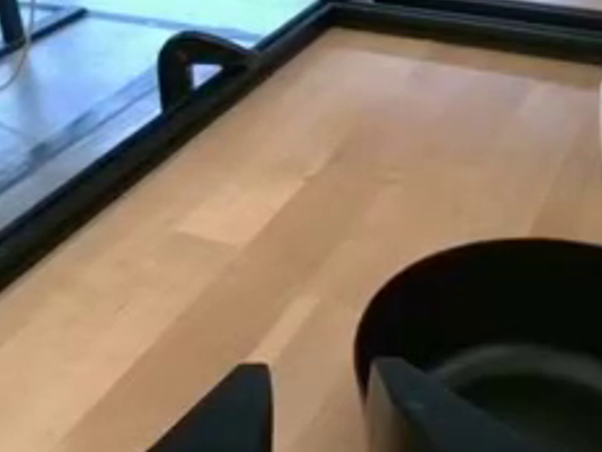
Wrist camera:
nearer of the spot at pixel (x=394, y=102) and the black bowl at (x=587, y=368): The black bowl at (x=587, y=368).
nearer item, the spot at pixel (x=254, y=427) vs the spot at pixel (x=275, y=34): The spot at pixel (x=254, y=427).
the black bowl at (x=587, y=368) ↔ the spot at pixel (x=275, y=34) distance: 16.3 in.
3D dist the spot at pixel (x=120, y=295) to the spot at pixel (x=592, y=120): 13.9 in.
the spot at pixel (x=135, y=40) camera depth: 107.1 in.
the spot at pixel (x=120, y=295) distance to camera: 17.2 in.
